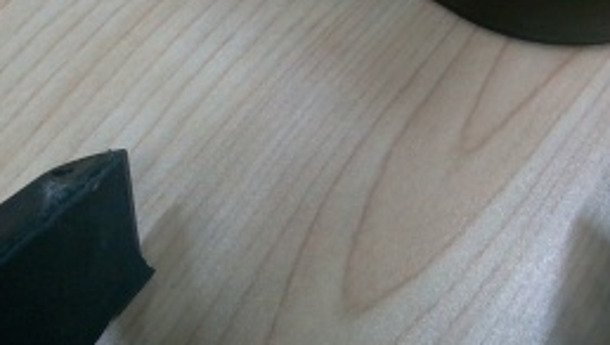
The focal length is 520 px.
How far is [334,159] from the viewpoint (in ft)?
0.34

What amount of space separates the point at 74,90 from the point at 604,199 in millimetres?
113

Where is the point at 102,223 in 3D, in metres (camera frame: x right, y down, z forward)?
(-0.029, 0.007, 0.076)

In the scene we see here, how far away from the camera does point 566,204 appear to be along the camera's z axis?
0.10m

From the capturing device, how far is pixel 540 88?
0.11 meters

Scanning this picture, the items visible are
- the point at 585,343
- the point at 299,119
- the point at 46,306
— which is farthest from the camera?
the point at 299,119

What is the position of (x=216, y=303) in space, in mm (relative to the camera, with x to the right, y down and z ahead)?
(-16, 24, 95)

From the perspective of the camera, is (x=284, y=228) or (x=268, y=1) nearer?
(x=284, y=228)

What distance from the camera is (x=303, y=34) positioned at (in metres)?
0.12

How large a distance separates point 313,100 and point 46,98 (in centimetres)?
5.8

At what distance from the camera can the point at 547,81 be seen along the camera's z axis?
10.8cm

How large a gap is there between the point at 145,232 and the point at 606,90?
0.10 m

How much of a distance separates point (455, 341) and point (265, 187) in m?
0.04

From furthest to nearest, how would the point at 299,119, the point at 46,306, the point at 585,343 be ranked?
the point at 299,119, the point at 585,343, the point at 46,306

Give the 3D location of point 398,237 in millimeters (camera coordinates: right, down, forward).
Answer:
(18, 12, 97)

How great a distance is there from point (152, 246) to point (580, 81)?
95 millimetres

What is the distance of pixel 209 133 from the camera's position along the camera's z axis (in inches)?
4.26

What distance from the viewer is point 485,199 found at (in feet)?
0.32

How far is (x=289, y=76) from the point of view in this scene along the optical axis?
0.11m

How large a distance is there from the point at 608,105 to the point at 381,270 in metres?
0.06

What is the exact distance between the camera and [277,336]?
92 millimetres

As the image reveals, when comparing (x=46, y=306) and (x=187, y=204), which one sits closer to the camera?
(x=46, y=306)
